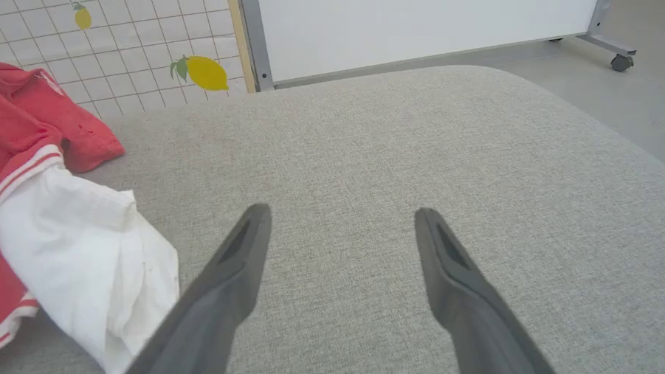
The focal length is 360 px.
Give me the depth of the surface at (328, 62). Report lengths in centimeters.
Maybe 108.4cm.
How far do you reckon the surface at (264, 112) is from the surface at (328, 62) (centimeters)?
roughly 80.0cm
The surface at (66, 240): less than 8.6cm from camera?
No
